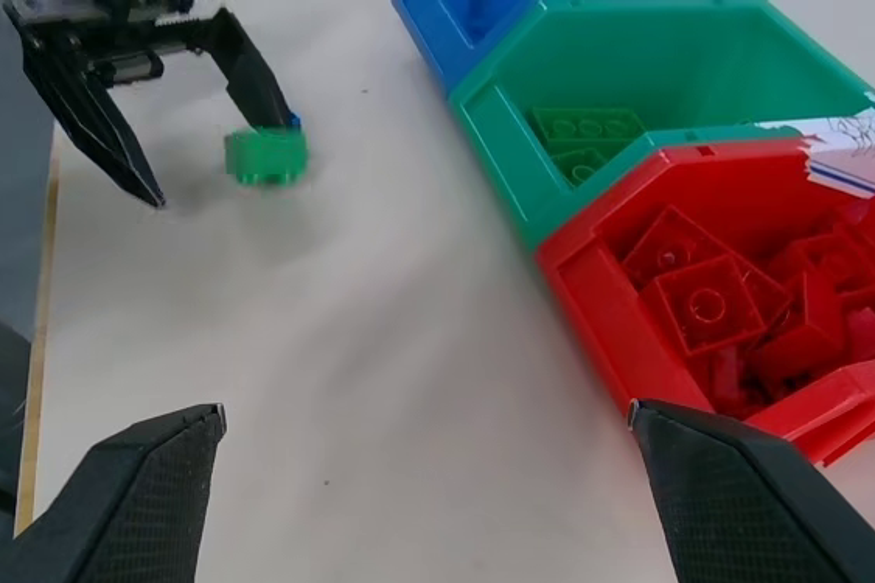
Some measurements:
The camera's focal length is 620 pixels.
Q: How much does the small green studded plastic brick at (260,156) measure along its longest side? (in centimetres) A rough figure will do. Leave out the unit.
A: 4
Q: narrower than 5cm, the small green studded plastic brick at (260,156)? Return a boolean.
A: True
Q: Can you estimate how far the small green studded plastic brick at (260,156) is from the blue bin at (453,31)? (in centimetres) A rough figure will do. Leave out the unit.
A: 14
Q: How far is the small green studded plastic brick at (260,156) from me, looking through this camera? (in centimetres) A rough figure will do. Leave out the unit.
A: 30
